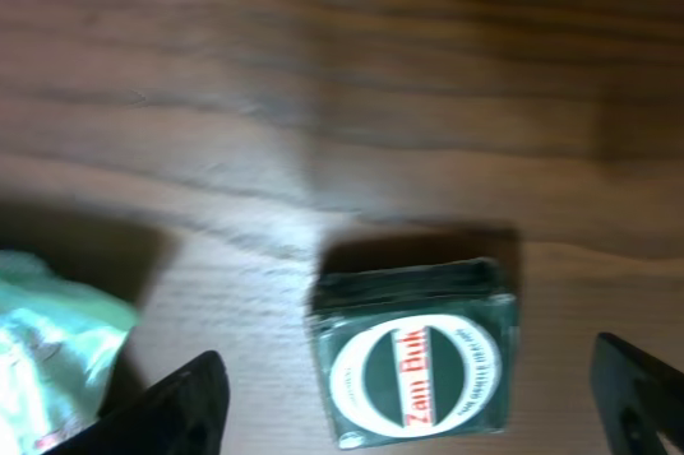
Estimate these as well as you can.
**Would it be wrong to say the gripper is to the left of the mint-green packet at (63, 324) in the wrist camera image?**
yes

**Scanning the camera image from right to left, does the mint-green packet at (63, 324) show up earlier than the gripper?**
no

